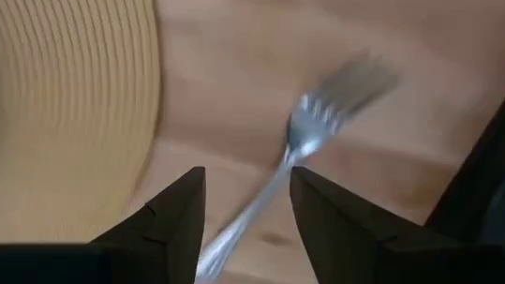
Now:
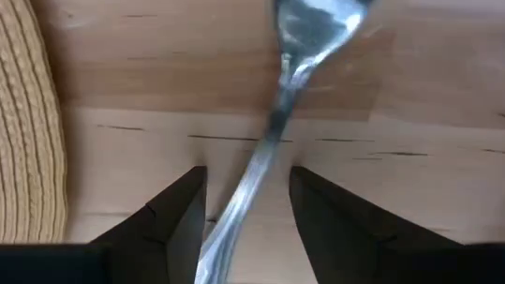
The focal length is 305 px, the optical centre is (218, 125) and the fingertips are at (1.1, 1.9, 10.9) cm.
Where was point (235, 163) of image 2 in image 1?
[248, 192]
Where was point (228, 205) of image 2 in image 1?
[237, 215]
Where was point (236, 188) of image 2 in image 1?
[245, 207]
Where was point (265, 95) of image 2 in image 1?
[275, 160]
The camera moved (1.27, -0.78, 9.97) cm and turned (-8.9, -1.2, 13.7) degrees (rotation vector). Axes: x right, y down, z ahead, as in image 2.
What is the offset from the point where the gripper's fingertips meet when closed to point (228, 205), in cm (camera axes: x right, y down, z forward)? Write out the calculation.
In image 1: (237, 215)
Lens distortion: small
Corrected for the turn = (237, 215) rotated by (8.9, 1.2, -13.7) degrees = (257, 158)
Shift in y = 158 − 205 = -47 px
Pixels from centre = 158 − 125 = 33 px
Depth = (focal length × move down − pixels from centre × move ahead) / shift = (305 × (-0.78) − 33 × 9.97) / (-47) = (-237.9 − 329.01) / (-47) = -566.91 / (-47) = 12.1 cm
Right of the camera = (x − centre x) × depth / focal length = (228 − 218) × 12.1 / 305 = 0.4 cm
Down from the camera = (y − centre y) × depth / focal length = (205 − 125) × 12.1 / 305 = 3.2 cm
From the fingertips = (right, down, depth) − fingertips = (0.4, 3.2, 12.1) − (1.1, 1.9, 10.9) = (-0.7, 1.3, 1.2) cm
Would closing now pinch that exact spot? maybe
